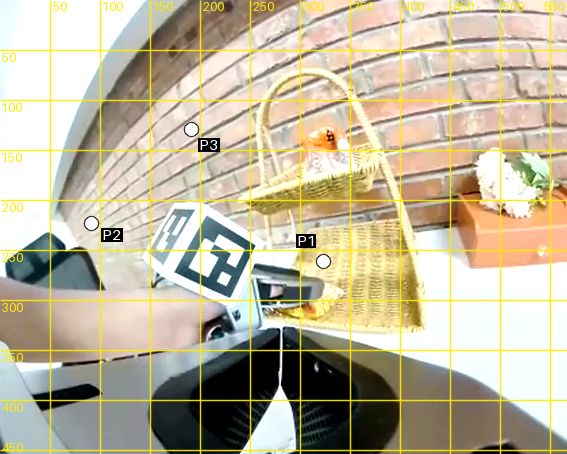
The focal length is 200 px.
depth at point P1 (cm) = 41
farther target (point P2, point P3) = point P2
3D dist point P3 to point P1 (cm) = 49
